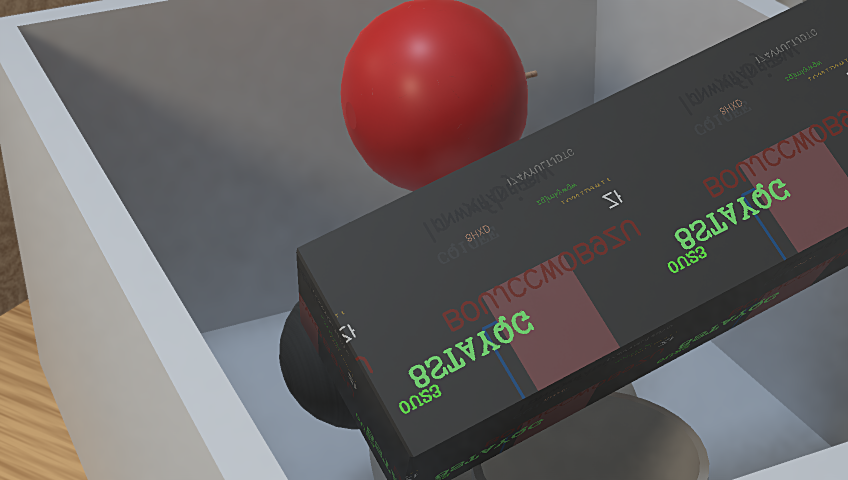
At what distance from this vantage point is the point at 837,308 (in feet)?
1.98

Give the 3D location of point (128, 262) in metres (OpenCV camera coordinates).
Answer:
(-0.087, 0.007, 0.445)

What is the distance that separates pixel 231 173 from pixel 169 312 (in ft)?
0.90

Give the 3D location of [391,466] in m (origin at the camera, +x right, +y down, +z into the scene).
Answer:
(-0.010, 0.069, 0.460)

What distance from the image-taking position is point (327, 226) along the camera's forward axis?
72.2cm

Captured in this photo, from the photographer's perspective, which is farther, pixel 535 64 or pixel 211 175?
pixel 535 64

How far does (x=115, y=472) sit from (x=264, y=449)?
0.629 ft

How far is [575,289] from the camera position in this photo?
440 millimetres

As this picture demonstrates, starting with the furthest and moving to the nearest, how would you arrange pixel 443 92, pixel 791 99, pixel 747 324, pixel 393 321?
pixel 747 324, pixel 443 92, pixel 791 99, pixel 393 321

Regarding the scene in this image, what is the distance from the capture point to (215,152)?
2.228 ft

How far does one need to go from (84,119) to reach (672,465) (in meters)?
0.29

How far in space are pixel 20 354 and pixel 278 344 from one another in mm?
122

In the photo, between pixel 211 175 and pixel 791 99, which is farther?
pixel 211 175

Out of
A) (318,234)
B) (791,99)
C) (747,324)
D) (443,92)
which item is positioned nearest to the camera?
(791,99)

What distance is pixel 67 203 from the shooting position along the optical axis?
497mm

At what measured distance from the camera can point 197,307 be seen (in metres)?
0.71

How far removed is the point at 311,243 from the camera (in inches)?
17.35

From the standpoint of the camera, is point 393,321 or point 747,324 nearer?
point 393,321

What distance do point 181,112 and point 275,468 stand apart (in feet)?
1.09

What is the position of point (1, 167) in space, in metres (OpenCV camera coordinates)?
(-0.267, -0.046, 0.953)

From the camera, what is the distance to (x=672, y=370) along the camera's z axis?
2.236 ft

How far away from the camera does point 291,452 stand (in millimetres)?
636

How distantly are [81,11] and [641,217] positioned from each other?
0.29 metres
